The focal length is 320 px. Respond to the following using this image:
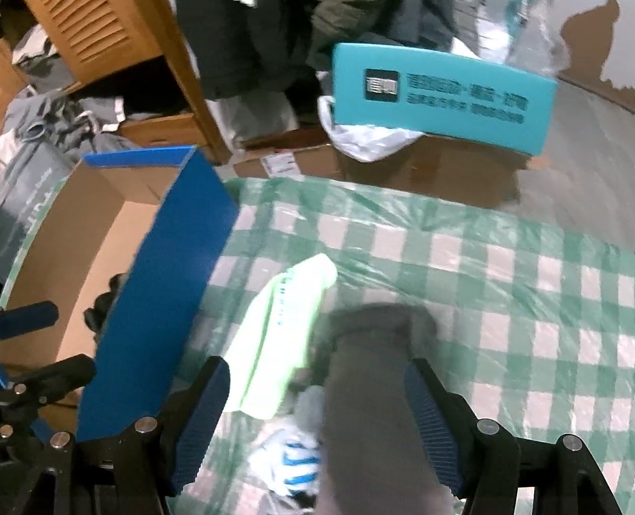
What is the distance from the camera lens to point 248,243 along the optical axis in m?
0.327

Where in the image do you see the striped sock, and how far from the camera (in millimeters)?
(297, 459), 194 millimeters

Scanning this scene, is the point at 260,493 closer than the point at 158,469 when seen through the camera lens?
No

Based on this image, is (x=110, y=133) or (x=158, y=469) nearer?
(x=158, y=469)

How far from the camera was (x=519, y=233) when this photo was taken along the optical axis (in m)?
0.280

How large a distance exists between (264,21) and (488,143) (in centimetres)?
42.5

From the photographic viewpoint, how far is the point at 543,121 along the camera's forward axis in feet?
1.190

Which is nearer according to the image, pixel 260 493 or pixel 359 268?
pixel 260 493

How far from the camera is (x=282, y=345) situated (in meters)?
0.274

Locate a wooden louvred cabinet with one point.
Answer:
(89, 20)

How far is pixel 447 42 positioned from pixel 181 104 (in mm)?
933

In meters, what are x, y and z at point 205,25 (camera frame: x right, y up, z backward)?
(-0.196, 0.419, -0.423)

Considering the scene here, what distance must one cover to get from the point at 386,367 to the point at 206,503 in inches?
8.07

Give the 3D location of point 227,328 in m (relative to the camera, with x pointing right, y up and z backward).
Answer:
(-0.085, -0.066, -0.283)

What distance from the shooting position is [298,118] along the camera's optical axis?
0.822m

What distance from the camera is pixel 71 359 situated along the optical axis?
119 millimetres

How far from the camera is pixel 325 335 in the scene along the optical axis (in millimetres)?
281

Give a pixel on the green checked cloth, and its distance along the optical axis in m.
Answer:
(560, 311), 0.249 m

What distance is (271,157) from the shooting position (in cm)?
69.9

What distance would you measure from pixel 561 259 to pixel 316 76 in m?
0.539
